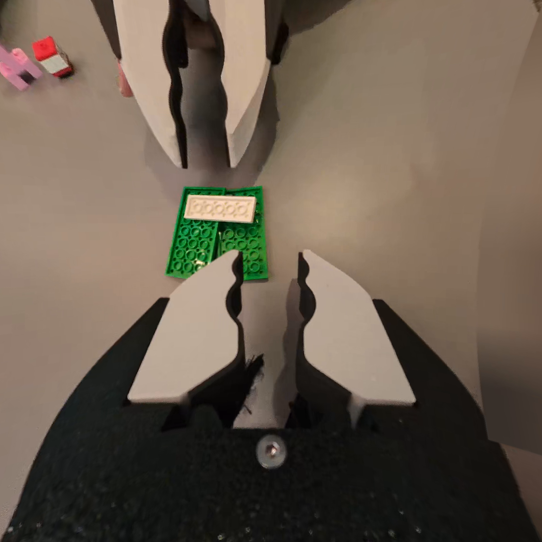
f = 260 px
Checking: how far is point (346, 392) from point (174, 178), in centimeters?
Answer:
18.3 centimeters
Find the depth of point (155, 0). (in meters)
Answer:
0.120 meters
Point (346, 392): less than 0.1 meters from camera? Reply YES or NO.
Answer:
YES
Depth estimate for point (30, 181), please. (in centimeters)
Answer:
20.0 centimeters
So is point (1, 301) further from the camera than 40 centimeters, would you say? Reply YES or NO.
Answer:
NO
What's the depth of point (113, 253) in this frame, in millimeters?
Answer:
183 millimeters
